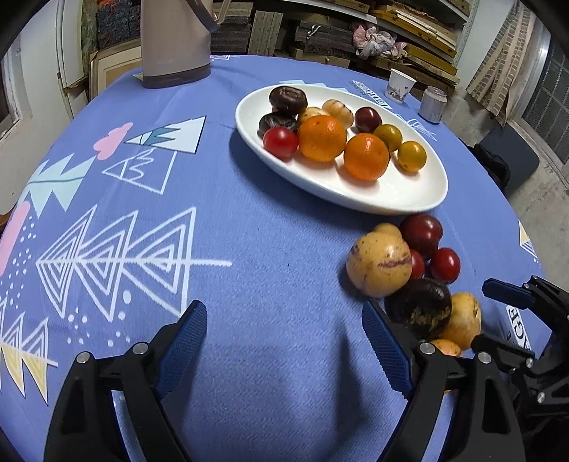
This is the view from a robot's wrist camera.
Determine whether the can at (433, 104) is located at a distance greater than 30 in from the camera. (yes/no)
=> no
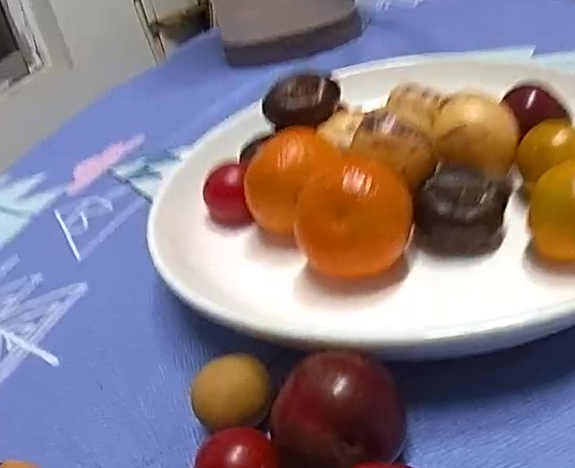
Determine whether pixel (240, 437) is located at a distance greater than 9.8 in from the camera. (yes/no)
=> no
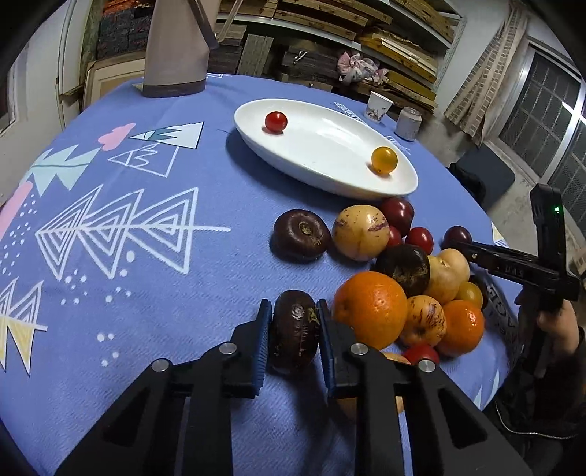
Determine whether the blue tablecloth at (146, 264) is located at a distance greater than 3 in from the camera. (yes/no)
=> yes
